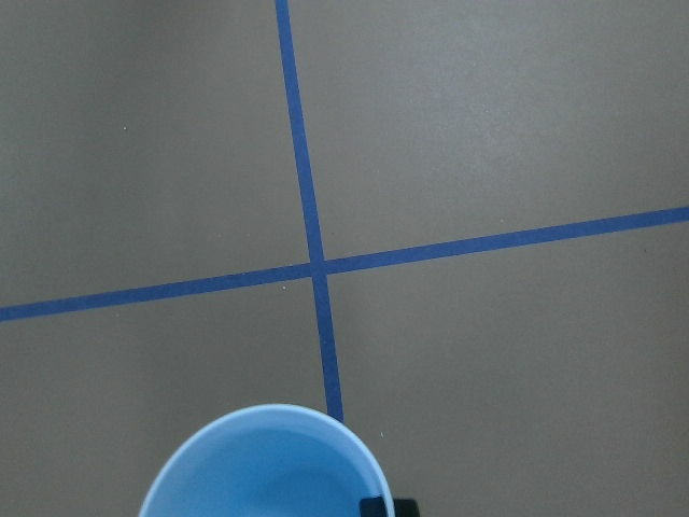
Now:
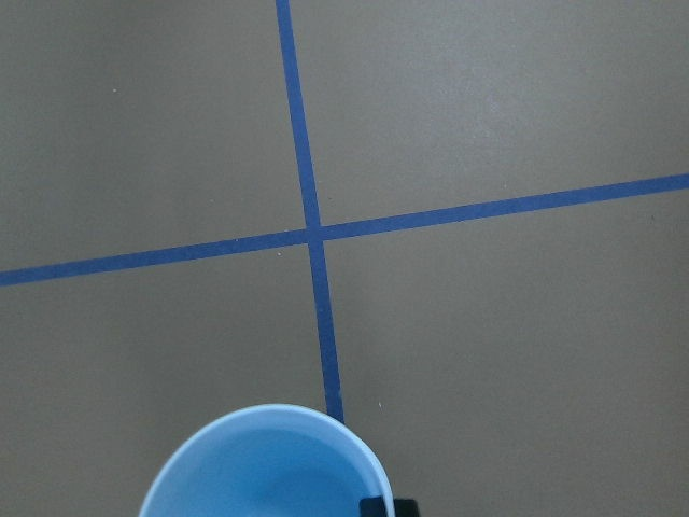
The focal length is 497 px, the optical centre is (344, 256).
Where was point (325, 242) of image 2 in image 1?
[329, 276]
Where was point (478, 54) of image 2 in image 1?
[476, 90]
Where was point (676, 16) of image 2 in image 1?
[668, 52]
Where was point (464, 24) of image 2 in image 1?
[462, 61]
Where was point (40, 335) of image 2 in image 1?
[55, 367]
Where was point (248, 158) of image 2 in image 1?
[253, 194]
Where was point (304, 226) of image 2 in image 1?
[308, 260]
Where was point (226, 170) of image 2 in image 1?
[233, 206]
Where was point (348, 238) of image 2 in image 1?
[350, 272]
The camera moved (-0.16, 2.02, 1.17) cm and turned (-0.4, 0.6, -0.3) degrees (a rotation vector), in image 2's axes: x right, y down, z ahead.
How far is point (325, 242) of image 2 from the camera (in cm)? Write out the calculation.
In image 1: (329, 276)
Lens distortion: small
Corrected for the turn = (329, 276) rotated by (0.4, -0.6, 0.3) degrees = (324, 272)
Parallax in y = 272 - 242 = 30 px
Pixels from centre = 272 - 256 = 16 px
Depth = (focal length * move down - pixels from centre * move ahead) / parallax = (497 * 2.02 - 16 * 1.17) / 30 = (1003.94 - 18.72) / 30 = 985.22 / 30 = 32.8 cm
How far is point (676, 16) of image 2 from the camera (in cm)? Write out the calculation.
In image 1: (668, 52)
Lens distortion: small
Corrected for the turn = (668, 52) rotated by (0.4, -0.6, 0.3) degrees = (663, 51)
Parallax in y = 51 - 16 = 35 px
Pixels from centre = 51 - 256 = -205 px
Depth = (focal length * move down - pixels from centre * move ahead) / parallax = (497 * 2.02 - (-205) * 1.17) / 35 = (1003.94 - (-239.85)) / 35 = 1243.79 / 35 = 35.5 cm
